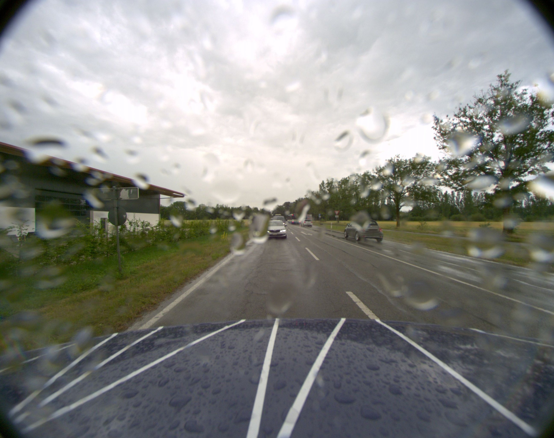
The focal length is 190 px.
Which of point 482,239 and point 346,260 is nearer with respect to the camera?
point 346,260

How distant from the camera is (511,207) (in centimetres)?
1563

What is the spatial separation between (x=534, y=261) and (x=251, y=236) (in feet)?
52.3

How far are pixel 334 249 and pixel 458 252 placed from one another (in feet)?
21.2

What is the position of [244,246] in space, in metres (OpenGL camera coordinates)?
(-2.06, -1.55, -11.97)

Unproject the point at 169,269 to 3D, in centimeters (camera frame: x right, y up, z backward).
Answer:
(-402, -176, -717)

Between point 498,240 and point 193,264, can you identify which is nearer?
point 193,264

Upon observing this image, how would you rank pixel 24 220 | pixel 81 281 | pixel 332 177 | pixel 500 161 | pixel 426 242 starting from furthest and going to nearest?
pixel 332 177, pixel 24 220, pixel 500 161, pixel 426 242, pixel 81 281

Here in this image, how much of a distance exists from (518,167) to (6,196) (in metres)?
41.2

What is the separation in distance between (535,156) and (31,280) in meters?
26.0

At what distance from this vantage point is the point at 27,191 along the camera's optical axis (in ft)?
60.6

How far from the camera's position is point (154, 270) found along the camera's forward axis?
7.24 metres

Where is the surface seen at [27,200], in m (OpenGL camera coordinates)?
(-23.86, 2.01, -18.51)

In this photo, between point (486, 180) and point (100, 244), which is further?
point (486, 180)

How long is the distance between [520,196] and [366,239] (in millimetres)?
13691

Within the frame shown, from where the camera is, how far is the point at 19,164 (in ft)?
58.9

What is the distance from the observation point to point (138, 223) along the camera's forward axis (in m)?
10.7

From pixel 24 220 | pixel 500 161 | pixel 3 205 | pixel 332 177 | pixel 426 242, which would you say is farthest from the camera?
pixel 332 177

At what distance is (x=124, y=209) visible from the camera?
3025 centimetres

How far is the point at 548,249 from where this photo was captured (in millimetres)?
10919

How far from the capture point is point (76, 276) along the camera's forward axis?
21.2 ft

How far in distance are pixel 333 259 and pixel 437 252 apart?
19.6 ft

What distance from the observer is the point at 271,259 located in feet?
25.7
